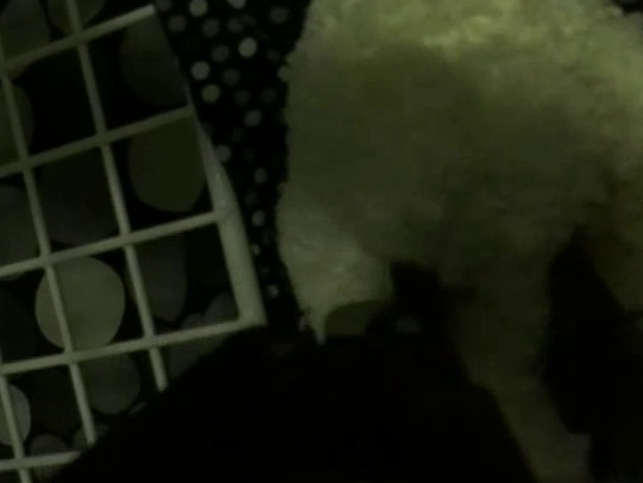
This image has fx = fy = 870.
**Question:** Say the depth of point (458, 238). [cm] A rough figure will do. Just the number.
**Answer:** 15

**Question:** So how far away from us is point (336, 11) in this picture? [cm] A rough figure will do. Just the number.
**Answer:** 14

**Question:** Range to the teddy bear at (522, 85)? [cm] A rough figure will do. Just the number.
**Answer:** 14

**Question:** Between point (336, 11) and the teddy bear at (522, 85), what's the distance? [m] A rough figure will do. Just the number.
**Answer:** 0.03

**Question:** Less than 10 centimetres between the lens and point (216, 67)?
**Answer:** No

